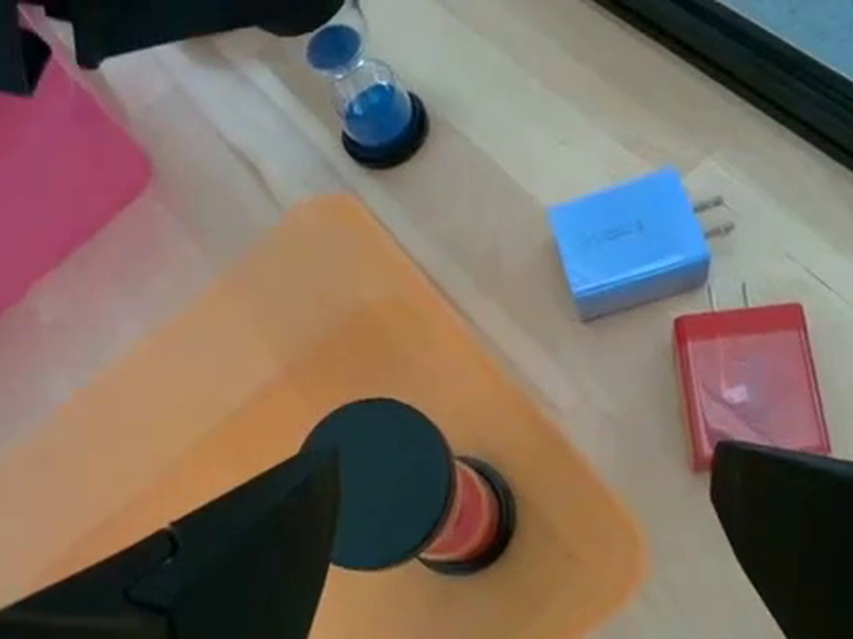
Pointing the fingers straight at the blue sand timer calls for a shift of 2.1 inches left and 2.3 inches up.
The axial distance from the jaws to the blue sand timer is 9.7 inches.
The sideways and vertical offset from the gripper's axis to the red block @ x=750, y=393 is 3.5 inches right and 1.4 inches down.
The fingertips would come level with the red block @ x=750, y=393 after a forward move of 4.6 inches.
